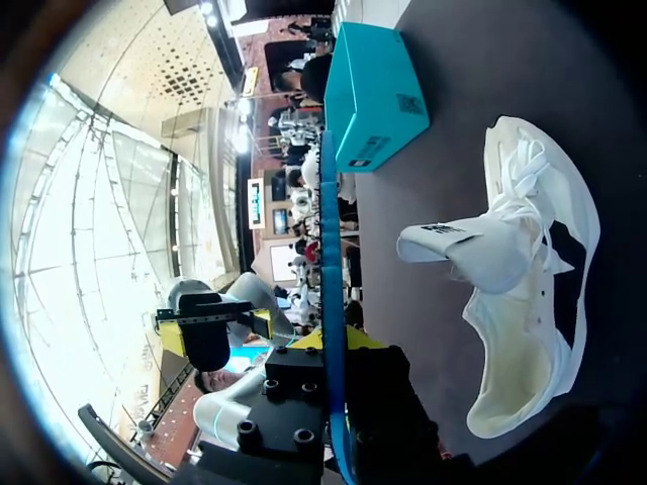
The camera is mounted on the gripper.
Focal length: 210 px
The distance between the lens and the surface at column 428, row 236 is 10 cm.
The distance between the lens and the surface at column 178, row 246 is 474 cm.
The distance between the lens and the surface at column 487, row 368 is 13 cm.
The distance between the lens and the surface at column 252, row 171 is 619 cm.
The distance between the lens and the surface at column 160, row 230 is 413 cm.
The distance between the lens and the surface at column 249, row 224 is 657 cm.
